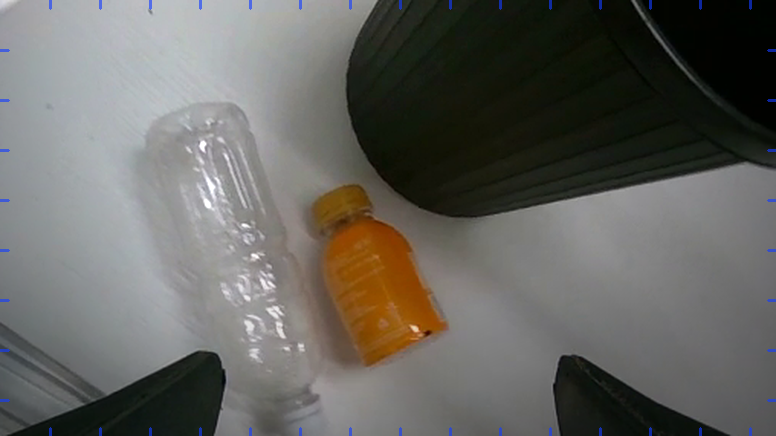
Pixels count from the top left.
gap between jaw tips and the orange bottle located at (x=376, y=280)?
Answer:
approximately 23.0 cm
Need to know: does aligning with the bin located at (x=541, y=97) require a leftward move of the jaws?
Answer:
no
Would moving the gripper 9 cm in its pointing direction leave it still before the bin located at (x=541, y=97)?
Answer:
yes
